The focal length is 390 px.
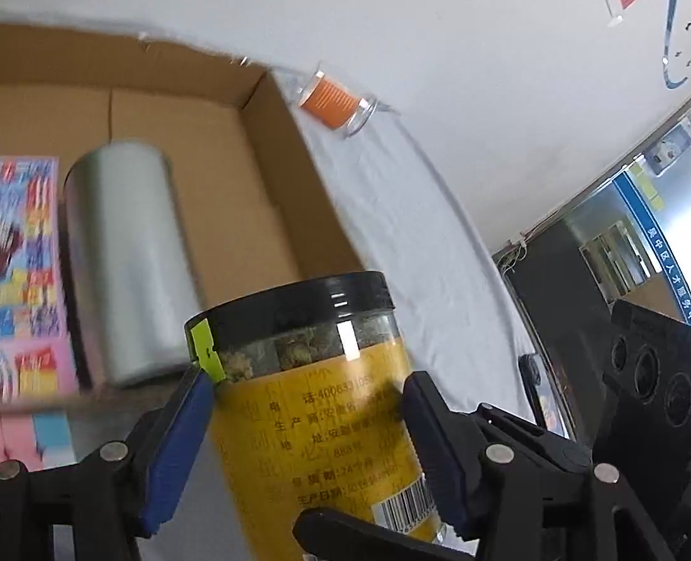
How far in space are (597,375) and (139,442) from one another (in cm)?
245.7

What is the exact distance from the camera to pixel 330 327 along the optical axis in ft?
0.36

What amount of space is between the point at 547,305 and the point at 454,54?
1.90 metres

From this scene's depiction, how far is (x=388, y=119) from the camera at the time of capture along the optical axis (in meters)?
0.73

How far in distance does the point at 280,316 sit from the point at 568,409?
2.50 meters

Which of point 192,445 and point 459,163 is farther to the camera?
point 459,163

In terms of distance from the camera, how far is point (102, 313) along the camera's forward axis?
0.535ft

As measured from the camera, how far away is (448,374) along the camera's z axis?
427 mm

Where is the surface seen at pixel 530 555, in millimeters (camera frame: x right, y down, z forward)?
(33, 48, 49)

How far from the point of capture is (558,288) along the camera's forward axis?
2118 mm

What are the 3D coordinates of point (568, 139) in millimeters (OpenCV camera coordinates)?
(886, -534, 1257)

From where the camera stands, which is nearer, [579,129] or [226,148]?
[226,148]

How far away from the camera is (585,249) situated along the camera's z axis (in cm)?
199.6

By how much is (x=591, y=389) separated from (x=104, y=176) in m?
2.48

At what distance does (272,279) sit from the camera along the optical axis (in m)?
0.34

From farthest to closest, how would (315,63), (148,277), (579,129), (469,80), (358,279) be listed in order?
(579,129) > (469,80) > (315,63) > (148,277) > (358,279)

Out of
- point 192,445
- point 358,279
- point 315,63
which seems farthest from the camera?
point 315,63

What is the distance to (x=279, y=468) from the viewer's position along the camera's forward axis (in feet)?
0.34

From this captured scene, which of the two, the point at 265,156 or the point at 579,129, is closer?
the point at 265,156

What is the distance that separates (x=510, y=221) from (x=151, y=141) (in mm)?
1867

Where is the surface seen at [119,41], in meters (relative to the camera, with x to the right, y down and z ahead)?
(-0.212, -0.232, 0.272)

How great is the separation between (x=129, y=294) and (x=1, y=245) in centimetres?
10.2

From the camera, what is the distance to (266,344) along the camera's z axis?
4.22 inches
